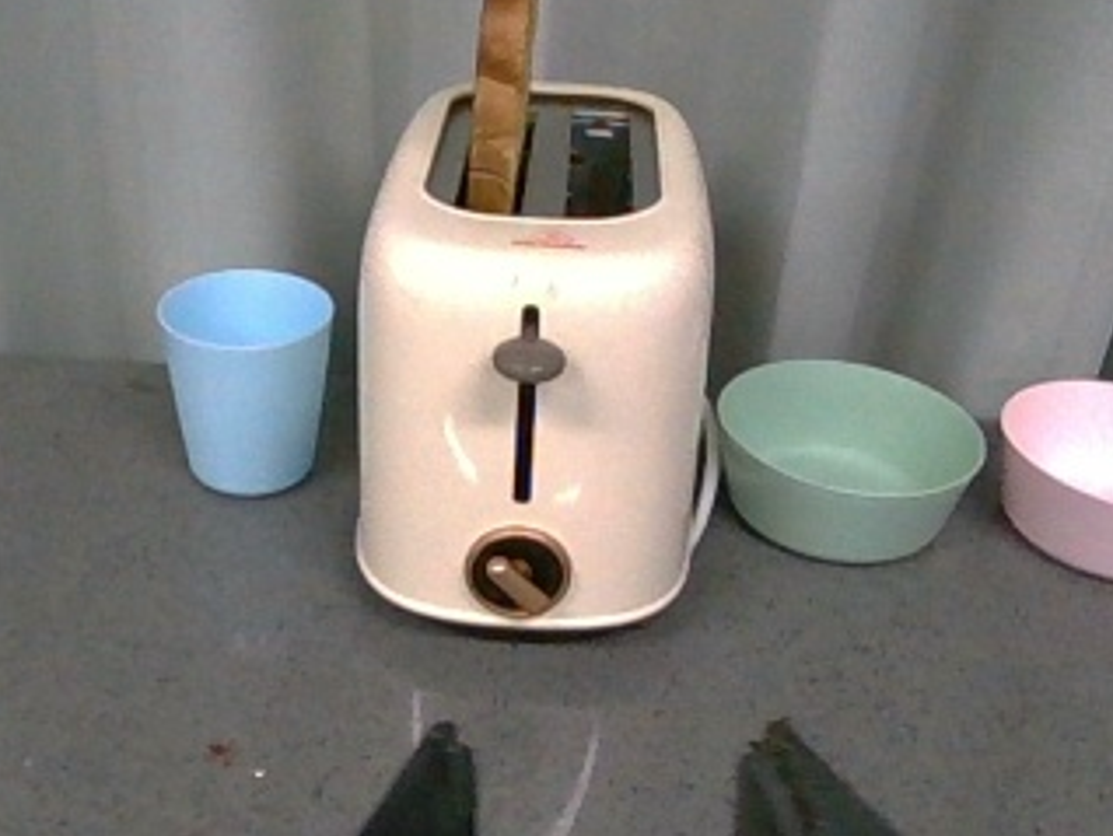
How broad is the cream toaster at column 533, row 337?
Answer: The cream toaster at column 533, row 337 measures 12.4 cm across.
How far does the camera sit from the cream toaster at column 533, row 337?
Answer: In this image, the depth of the cream toaster at column 533, row 337 is roughly 46.9 cm.
